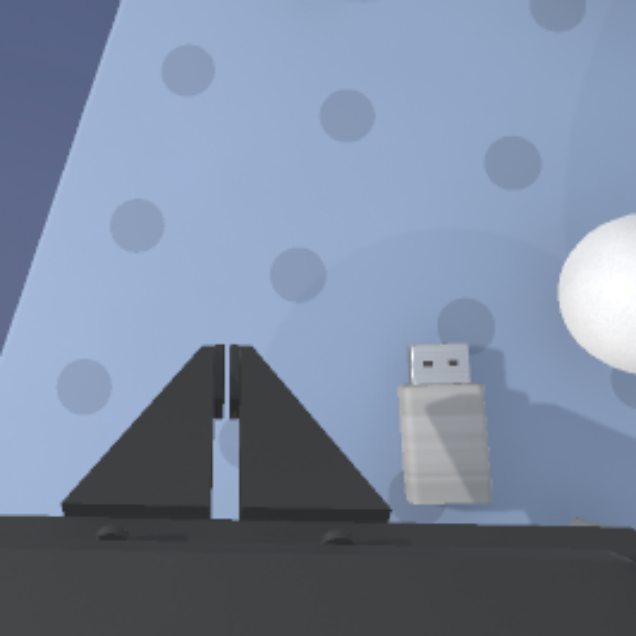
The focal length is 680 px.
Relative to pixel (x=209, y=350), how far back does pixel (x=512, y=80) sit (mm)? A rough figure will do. 59
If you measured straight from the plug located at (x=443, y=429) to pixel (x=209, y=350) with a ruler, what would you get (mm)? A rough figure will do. 73
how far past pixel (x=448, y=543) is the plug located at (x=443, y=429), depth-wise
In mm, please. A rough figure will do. 74
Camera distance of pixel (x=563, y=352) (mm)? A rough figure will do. 199
